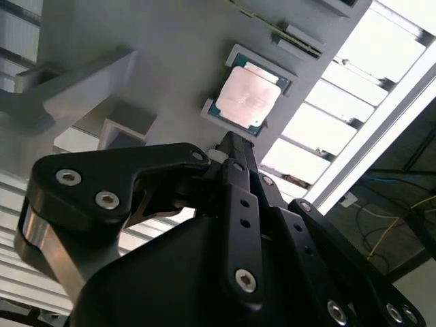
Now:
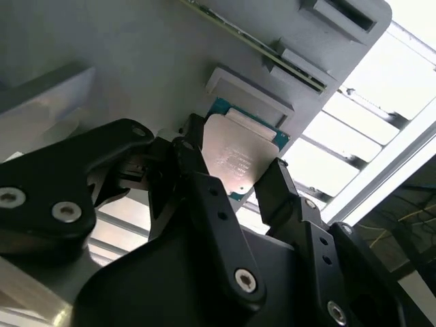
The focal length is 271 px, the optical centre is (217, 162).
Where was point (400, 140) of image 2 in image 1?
[389, 101]
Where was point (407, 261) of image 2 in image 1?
[422, 249]
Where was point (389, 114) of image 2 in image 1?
[379, 80]
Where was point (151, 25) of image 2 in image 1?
[182, 13]
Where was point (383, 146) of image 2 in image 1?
[375, 107]
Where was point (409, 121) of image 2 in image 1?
[396, 84]
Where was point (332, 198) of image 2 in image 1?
[335, 157]
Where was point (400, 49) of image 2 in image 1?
[383, 22]
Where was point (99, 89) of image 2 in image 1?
[140, 68]
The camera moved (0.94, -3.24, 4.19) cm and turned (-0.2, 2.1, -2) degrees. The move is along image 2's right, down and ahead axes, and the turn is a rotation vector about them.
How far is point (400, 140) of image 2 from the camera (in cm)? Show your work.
Same point in image 1: (389, 101)
Lens distortion: small
With the camera's turn undone = (389, 101) rotated by (0.2, -2.1, 2) degrees = (377, 107)
Parallax in y = 107 - 140 = -33 px
Pixels from centre = 107 - 162 = -55 px
Depth = (focal length · move down - pixels from centre · move ahead) / parallax = (271 · (-3.24) - (-55) · 4.19) / (-33) = (-878.04 - (-230.45)) / (-33) = -647.59 / (-33) = 19.6 cm
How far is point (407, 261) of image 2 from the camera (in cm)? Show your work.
Same point in image 1: (422, 249)
Lens distortion: small
With the camera's turn undone = (422, 249) rotated by (0.2, -2.1, 2) degrees = (404, 252)
Parallax in y = 252 - 261 = -9 px, too small to triangulate
Depth by eye ≈ 149.0 cm
